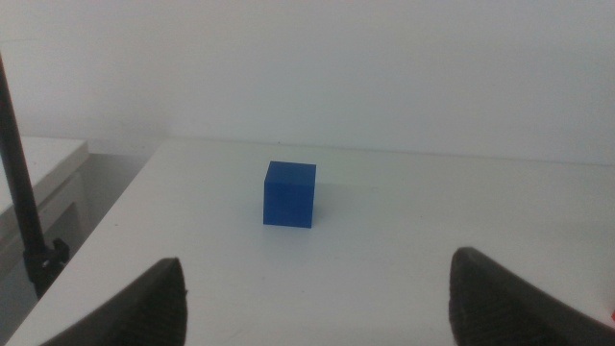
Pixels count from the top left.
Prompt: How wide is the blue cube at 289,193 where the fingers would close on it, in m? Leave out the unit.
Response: 0.052

